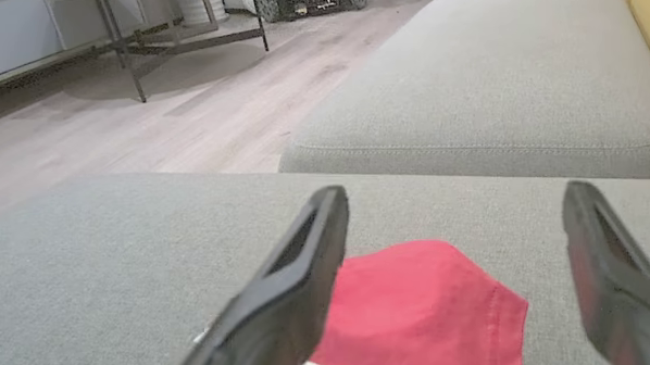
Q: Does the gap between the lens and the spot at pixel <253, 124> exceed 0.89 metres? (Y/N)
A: Y
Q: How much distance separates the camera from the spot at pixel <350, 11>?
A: about 3.47 metres
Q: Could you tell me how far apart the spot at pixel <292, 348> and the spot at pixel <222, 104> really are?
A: about 2.10 metres
